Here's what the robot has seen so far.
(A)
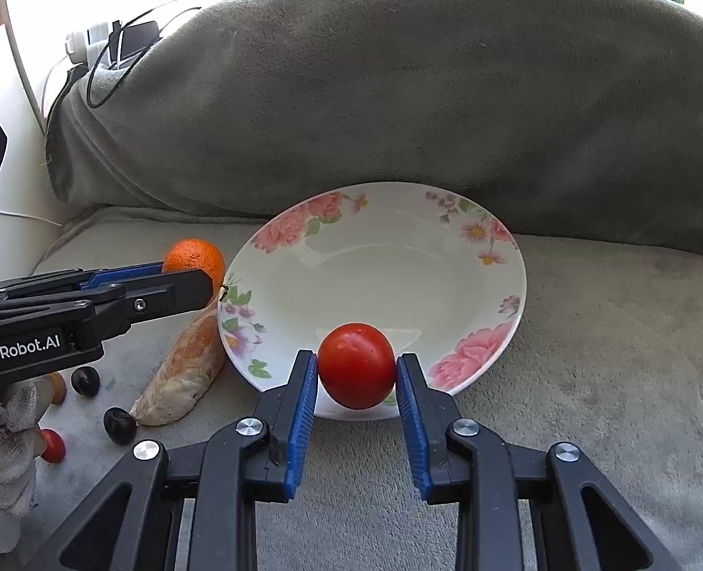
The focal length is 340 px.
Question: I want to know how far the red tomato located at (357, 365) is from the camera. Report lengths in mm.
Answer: Roughly 114 mm.

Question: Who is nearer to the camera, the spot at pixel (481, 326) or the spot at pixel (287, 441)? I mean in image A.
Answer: Going with the spot at pixel (287, 441).

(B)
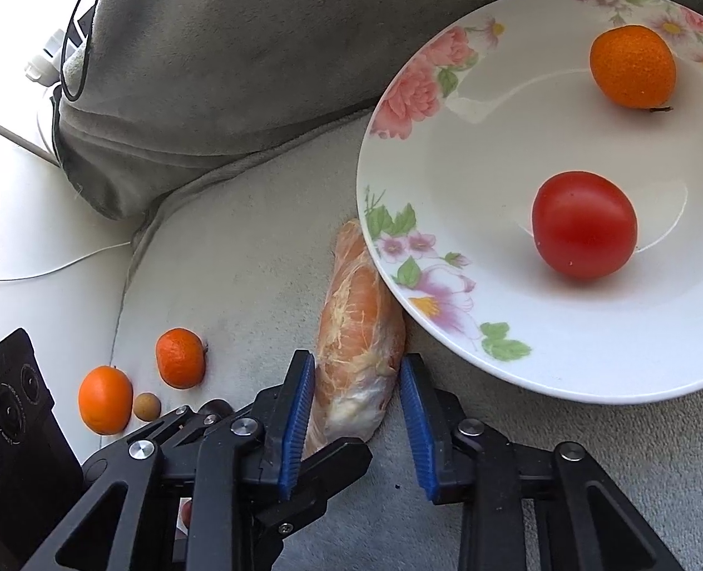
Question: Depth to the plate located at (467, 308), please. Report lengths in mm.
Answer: Around 91 mm.

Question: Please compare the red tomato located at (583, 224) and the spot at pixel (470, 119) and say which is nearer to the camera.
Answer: The nearer one is the red tomato located at (583, 224).

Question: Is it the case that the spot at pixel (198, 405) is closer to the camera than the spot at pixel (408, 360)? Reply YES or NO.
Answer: NO

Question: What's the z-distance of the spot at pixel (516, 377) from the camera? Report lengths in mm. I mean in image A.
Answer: 161 mm, roughly.

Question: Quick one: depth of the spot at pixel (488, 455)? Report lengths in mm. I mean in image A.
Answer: 67 mm from the camera.

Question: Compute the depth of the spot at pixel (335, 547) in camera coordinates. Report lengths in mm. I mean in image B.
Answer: Approximately 111 mm.

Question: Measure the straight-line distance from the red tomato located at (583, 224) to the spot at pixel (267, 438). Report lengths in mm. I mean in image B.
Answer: It's about 98 mm.

